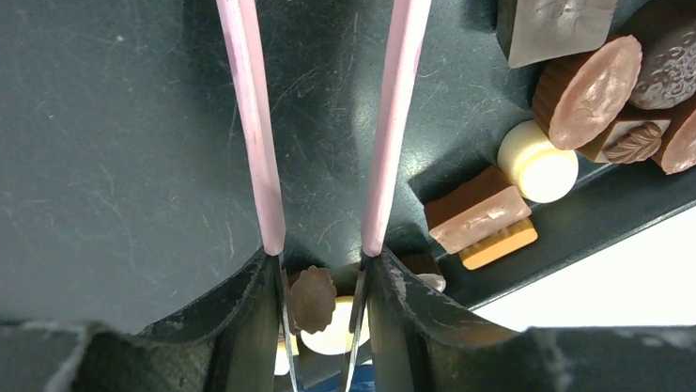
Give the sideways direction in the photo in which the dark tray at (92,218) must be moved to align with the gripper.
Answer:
right
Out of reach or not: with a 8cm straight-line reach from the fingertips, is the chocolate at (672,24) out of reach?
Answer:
Yep.
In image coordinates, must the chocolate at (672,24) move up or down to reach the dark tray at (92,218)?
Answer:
down
